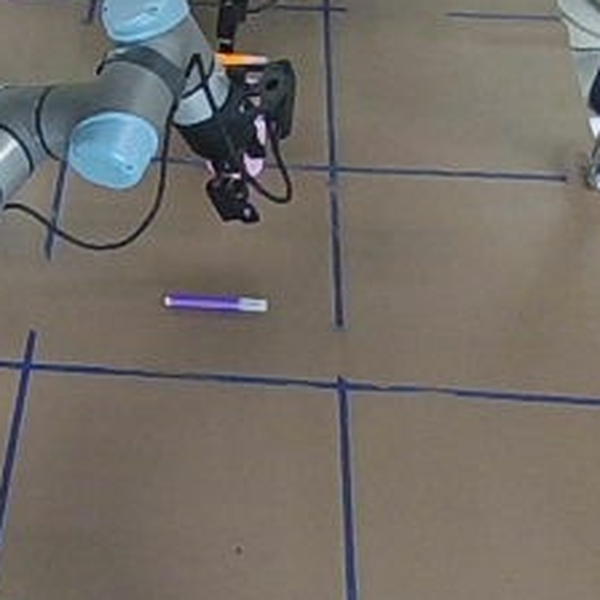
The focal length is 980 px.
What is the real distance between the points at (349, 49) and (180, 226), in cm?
50.3
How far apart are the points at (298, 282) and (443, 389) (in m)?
0.245
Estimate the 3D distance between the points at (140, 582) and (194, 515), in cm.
10.3
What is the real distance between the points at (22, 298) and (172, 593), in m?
0.466
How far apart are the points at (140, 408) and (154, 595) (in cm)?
25.1
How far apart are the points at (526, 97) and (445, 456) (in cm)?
71.2
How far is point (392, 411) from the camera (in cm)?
121.9
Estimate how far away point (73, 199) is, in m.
1.426
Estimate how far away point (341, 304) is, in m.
1.316
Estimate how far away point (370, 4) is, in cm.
170.8
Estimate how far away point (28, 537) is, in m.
1.117
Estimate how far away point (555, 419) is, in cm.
121.4
